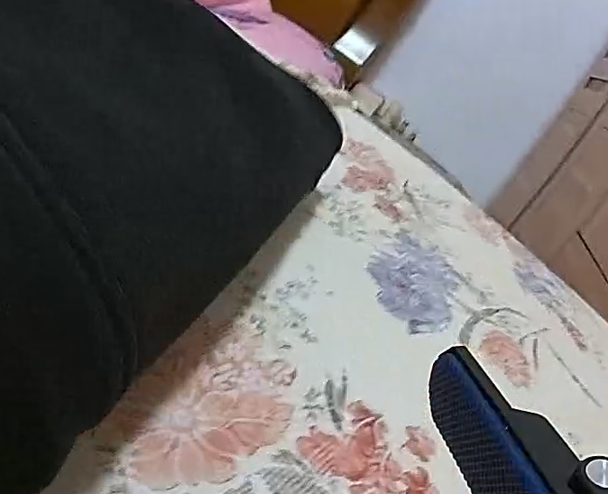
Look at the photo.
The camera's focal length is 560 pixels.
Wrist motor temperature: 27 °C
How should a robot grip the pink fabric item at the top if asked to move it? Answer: Pinch a fold and lift gently
distance from the floral bedspread located at (293, 461) to the point at (373, 458)? Answer: Around 3.8cm
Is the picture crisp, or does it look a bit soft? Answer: A bit soft and grainy
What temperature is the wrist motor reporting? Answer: The wrist motor is reporting 27 °C.
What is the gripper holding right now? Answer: Nothing that can be seen
